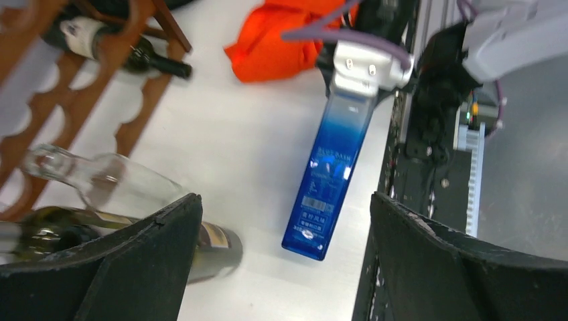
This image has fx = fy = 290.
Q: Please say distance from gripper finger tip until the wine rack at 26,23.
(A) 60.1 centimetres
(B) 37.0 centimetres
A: B
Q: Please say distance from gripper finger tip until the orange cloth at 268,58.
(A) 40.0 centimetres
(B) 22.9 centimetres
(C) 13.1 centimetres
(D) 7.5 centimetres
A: A
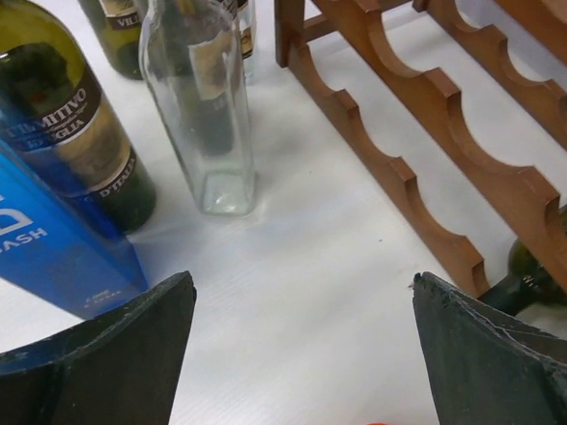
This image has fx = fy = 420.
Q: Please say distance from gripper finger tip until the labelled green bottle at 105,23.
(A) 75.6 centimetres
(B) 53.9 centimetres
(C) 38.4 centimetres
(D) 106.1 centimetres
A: C
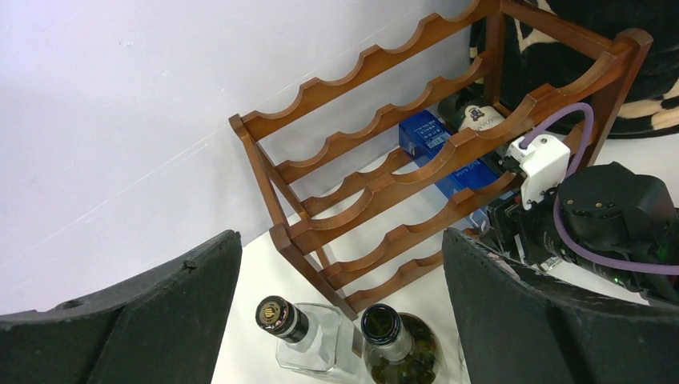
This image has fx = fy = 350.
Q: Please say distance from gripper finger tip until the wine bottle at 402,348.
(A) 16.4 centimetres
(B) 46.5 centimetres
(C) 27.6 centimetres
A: A
